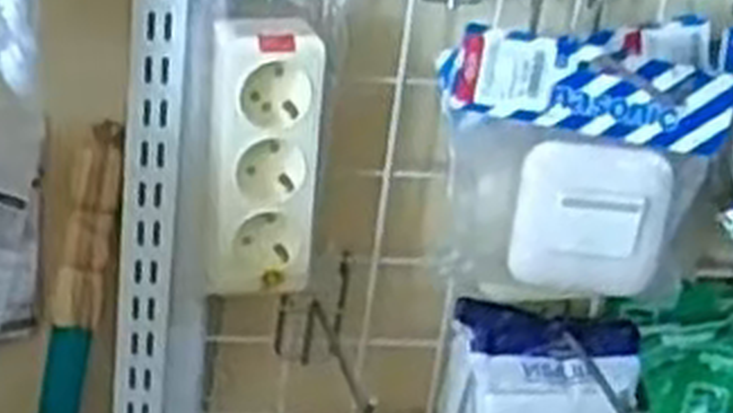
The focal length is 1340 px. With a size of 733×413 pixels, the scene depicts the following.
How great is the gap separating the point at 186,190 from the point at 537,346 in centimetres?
22.8

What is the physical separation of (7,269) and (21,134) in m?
0.097

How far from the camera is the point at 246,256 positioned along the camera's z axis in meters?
0.785

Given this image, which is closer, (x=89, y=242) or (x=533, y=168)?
(x=533, y=168)

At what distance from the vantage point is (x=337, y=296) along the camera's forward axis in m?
0.837

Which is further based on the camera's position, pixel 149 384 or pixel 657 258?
pixel 149 384

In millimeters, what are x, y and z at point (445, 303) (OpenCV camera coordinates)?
(50, 62, 864)

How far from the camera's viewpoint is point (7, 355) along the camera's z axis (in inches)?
33.85

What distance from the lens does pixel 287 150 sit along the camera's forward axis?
756 mm

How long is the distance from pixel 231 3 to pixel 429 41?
5.13 inches

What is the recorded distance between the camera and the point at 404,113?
0.825m

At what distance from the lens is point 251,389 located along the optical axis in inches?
34.55

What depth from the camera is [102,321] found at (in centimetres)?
81.5

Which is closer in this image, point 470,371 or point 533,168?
point 533,168

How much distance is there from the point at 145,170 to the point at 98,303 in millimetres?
104

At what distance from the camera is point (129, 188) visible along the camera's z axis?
2.528 feet

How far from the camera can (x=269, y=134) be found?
0.746 m

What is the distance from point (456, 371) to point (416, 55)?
0.644ft

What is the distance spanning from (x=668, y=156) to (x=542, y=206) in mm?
71

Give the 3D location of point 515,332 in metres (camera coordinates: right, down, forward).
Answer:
(0.089, 0.076, 0.814)

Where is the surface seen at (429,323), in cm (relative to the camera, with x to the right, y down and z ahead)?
(4.1, 7.6, 88.0)
